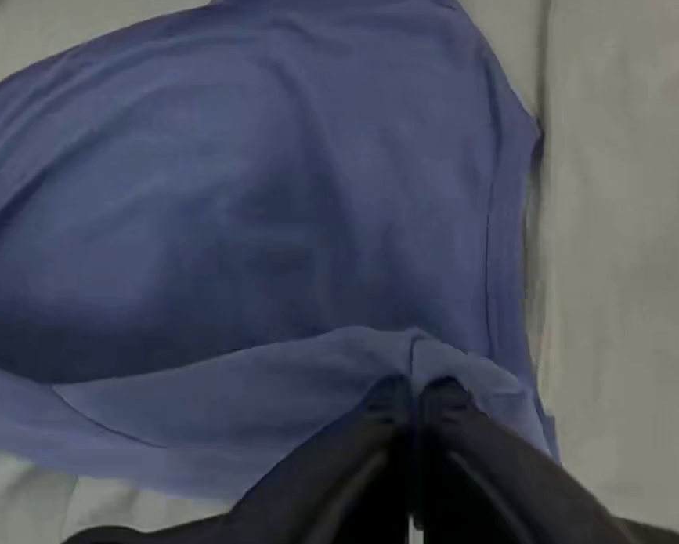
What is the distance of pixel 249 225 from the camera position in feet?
0.857

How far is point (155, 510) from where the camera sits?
0.210 metres

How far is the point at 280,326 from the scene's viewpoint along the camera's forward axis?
23.1cm

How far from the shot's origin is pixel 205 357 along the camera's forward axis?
0.234 metres

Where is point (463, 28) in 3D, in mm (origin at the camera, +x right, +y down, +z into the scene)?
(90, -184, 292)

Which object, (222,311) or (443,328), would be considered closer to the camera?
(443,328)

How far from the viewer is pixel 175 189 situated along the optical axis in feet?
0.938

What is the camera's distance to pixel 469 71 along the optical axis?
0.904ft

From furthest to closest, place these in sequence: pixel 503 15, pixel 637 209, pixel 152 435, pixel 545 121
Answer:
pixel 503 15
pixel 545 121
pixel 637 209
pixel 152 435

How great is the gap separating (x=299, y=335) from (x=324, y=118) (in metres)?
0.145

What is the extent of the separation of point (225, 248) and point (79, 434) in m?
0.134

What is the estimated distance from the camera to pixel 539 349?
0.655ft

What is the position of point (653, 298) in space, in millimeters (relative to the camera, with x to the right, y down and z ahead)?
(164, 20, 196)

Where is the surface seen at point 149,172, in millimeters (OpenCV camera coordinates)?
(-138, -66, 298)

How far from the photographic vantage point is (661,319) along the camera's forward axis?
0.191 metres

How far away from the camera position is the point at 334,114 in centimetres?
28.3

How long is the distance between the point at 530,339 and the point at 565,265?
4.6cm

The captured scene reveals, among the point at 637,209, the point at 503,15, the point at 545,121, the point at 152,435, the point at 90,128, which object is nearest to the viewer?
the point at 152,435

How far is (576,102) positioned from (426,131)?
0.351 ft

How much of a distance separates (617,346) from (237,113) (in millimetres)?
285

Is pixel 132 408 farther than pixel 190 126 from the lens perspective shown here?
No

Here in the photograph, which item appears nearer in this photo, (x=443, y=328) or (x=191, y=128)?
(x=443, y=328)

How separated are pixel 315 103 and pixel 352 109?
0.029 metres
